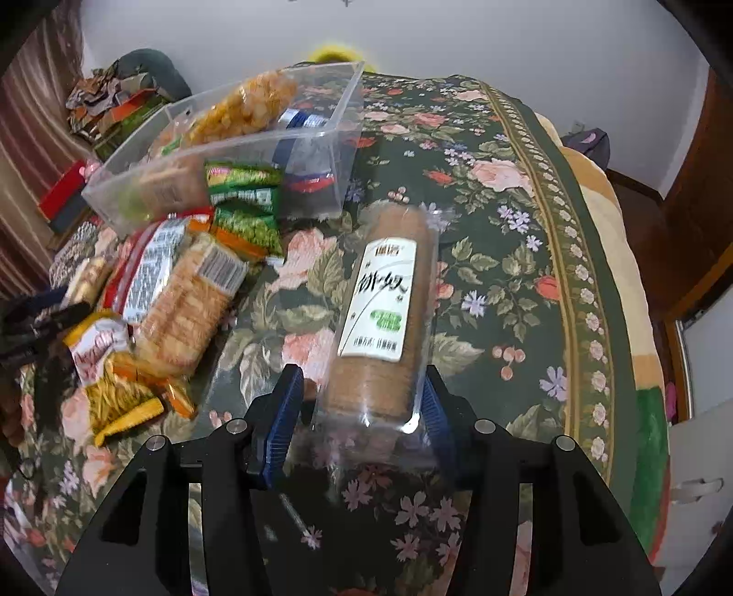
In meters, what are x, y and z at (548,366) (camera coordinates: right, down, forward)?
(0.098, 0.032, 0.120)

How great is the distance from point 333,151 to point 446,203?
9.2 cm

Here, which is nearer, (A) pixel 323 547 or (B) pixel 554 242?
(A) pixel 323 547

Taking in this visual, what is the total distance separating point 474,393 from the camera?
12.0 centimetres

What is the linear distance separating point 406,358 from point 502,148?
0.842ft

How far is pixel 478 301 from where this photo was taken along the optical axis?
14.3 centimetres

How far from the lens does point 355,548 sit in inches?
3.40

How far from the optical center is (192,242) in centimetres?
14.1

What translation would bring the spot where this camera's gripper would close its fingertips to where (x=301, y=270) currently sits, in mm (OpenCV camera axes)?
(-34, -56, 34)

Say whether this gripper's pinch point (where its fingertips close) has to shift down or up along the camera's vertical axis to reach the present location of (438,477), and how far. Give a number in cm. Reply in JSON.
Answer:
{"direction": "down", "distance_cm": 3.9}

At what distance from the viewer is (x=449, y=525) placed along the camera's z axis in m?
0.089

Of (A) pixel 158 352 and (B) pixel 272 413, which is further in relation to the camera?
(A) pixel 158 352

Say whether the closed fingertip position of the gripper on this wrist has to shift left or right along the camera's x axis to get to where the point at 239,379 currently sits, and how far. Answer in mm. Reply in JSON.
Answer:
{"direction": "left", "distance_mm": 61}

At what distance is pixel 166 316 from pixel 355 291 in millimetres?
96

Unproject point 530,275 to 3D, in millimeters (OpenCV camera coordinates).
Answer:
(104, -17, 148)

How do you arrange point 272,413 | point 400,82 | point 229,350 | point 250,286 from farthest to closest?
point 400,82, point 250,286, point 229,350, point 272,413

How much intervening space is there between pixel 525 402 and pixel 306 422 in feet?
0.345

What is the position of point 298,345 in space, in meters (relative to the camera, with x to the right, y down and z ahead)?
(-0.030, 0.021, 0.139)

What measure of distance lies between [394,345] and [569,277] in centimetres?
13.2

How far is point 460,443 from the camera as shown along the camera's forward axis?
65 mm

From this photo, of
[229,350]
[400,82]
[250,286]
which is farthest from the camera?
[400,82]

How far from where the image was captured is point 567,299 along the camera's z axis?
13.6cm

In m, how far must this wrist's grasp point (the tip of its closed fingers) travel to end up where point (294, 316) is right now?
0.049

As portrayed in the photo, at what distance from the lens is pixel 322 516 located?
0.096 meters

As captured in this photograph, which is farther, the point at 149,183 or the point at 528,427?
the point at 149,183

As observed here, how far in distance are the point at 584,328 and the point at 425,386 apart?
0.111 meters

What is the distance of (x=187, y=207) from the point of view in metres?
0.185
